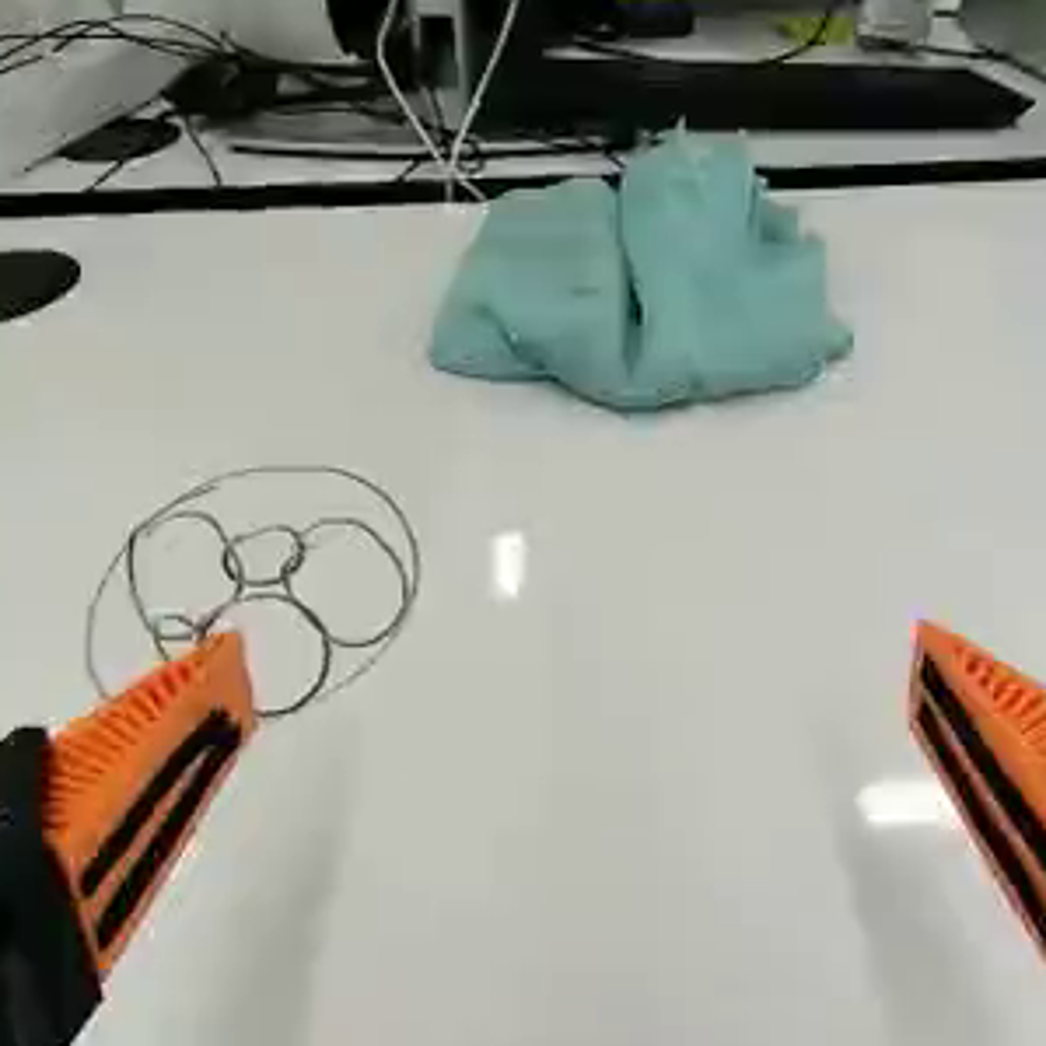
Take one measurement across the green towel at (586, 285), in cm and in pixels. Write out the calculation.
True size: about 21.8 cm
Edge pixels: (441, 309), (821, 248)
Apparent size = sqrt((821 - 441)^2 + (309 - 248)^2) = 385 px
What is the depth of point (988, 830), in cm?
14.7
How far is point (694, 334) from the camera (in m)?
0.402
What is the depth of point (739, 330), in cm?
41.1
